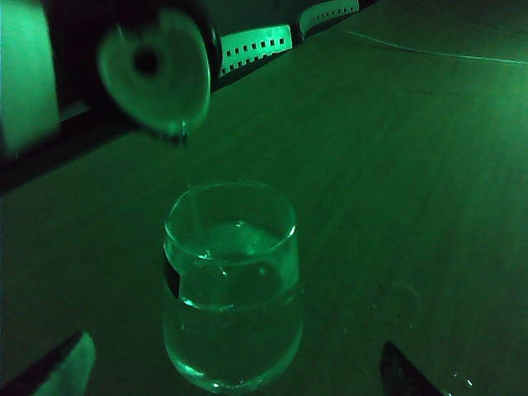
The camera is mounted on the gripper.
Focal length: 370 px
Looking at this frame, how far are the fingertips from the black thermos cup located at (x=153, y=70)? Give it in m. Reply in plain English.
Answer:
Straight-line range from the fingertips to the black thermos cup located at (x=153, y=70): 0.112m.
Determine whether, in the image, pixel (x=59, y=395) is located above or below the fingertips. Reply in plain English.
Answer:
Pixel (x=59, y=395) appears below the fingertips in the image.
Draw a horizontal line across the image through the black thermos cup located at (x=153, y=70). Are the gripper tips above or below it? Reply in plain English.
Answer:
The gripper tips appear below the black thermos cup located at (x=153, y=70) in the image.
